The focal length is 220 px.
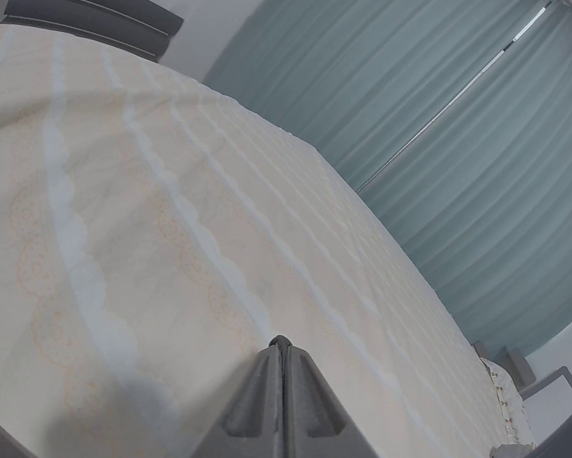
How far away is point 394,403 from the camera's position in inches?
6.11

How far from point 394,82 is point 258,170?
1303mm

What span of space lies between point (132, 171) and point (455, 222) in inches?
55.61

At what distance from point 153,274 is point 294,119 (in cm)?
150.2

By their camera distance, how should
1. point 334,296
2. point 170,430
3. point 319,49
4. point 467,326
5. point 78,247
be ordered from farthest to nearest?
point 319,49 → point 467,326 → point 334,296 → point 78,247 → point 170,430

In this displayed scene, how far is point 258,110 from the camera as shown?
1518 millimetres

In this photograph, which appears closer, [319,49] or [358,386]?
[358,386]

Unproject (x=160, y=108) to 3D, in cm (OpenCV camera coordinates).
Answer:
(-15.5, -15.2, 23.3)

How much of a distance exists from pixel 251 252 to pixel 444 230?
1308 millimetres

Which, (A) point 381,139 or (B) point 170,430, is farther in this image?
(A) point 381,139

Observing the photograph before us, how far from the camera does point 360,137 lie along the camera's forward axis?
1229 millimetres

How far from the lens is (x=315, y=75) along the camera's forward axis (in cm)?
129.0

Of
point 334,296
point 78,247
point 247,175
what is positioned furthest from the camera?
point 247,175

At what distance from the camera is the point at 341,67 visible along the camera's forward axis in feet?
3.96

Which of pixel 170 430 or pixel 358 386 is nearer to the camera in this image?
pixel 170 430

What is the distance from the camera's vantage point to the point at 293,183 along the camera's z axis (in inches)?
15.16

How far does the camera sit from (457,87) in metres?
0.94

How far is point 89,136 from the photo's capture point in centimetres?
12.4

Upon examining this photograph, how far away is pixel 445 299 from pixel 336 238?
4.102ft

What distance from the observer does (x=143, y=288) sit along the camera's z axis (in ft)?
0.30

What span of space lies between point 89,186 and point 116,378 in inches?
4.23

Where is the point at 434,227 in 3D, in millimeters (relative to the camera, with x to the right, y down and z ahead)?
(844, -18, 1115)

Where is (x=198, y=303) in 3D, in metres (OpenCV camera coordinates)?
(-0.047, 0.039, 0.109)
